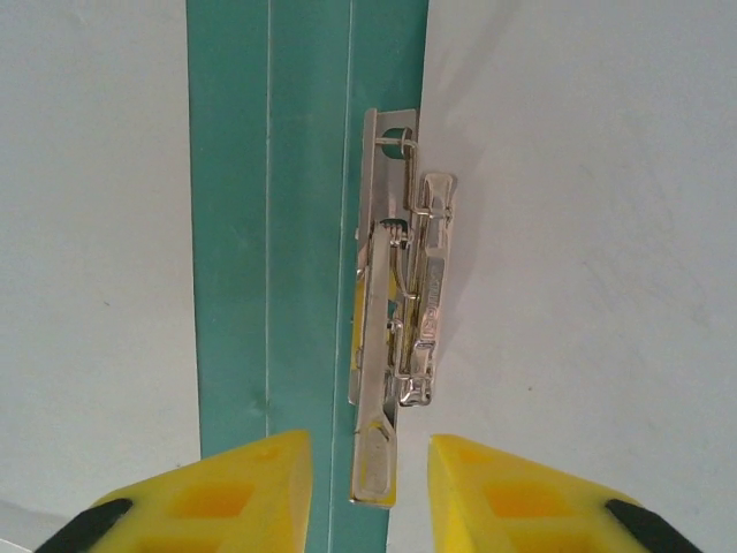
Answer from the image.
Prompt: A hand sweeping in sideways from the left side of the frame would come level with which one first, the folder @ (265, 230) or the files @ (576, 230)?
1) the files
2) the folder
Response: 2

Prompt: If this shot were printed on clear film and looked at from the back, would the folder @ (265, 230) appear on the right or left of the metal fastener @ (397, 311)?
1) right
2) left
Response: 1

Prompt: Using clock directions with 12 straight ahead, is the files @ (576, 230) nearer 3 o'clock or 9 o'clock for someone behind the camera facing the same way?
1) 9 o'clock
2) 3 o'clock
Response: 2

